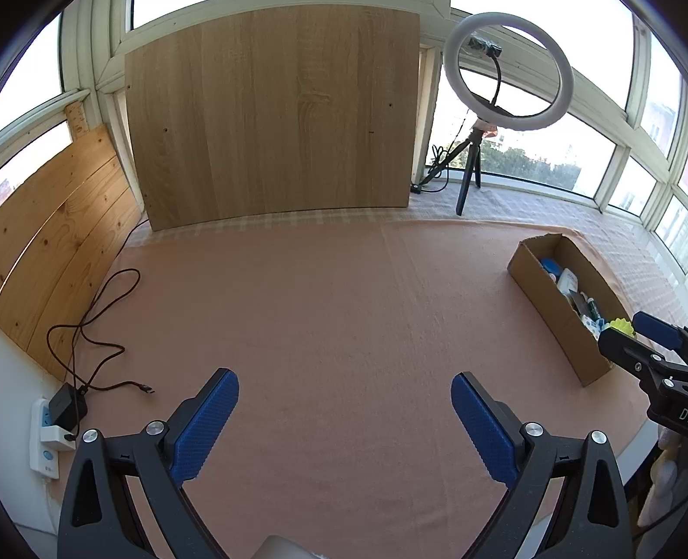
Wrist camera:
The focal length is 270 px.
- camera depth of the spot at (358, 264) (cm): 40.7
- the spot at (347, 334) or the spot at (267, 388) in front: spot at (267, 388)
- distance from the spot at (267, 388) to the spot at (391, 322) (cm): 17.5
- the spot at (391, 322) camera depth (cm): 33.9
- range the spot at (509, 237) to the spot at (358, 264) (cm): 34.1
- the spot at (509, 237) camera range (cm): 48.1
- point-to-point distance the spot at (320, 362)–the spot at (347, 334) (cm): 5.0
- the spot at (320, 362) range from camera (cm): 29.8
